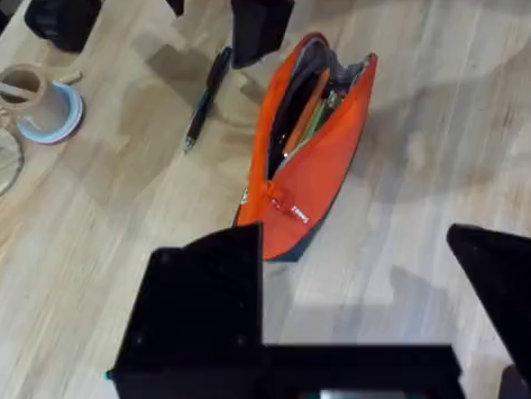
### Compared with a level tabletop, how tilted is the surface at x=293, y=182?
Around 49 degrees.

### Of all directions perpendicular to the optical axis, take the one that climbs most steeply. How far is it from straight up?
Around 70 degrees.

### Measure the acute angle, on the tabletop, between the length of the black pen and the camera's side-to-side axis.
Around 71 degrees.

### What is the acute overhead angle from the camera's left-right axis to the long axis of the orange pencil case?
Around 75 degrees.

